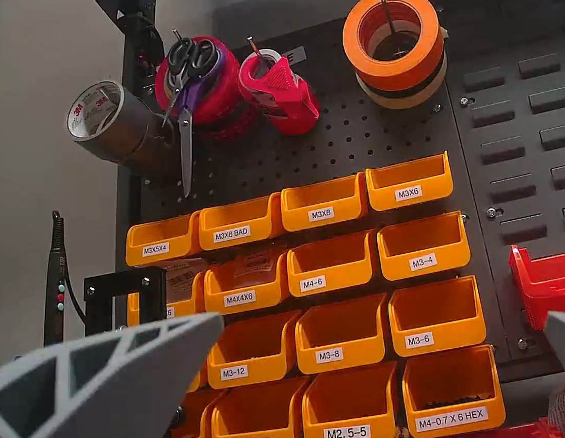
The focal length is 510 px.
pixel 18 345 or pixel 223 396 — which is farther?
pixel 18 345

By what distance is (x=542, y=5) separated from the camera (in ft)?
1.940

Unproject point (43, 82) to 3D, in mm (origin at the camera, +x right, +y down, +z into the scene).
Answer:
(-510, -281, 1078)

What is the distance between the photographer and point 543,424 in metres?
0.427

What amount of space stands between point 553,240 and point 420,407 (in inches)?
9.28

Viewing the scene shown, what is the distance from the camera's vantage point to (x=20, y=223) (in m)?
0.987

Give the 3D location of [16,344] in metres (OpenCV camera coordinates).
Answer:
(-0.472, 0.221, 0.913)

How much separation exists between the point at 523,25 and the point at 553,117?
0.141 meters

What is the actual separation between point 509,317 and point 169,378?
1.656 feet

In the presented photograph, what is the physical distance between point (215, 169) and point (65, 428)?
65.3 cm

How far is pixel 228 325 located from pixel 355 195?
21.2 cm

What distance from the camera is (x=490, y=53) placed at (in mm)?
603

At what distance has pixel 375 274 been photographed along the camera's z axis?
1.777ft

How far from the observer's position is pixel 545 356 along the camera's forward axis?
1.639 feet

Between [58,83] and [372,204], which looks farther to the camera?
[58,83]

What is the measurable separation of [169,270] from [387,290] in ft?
0.890

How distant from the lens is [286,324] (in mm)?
544

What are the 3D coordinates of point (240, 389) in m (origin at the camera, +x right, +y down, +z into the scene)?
(-0.048, 0.188, 0.565)

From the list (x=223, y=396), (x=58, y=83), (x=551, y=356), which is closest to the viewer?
(x=551, y=356)

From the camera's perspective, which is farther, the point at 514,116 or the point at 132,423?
the point at 514,116

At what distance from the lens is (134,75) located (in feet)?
2.683

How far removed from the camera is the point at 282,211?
0.569 meters

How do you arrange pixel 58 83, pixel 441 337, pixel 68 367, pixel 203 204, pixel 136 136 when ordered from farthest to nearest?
1. pixel 58 83
2. pixel 203 204
3. pixel 136 136
4. pixel 441 337
5. pixel 68 367
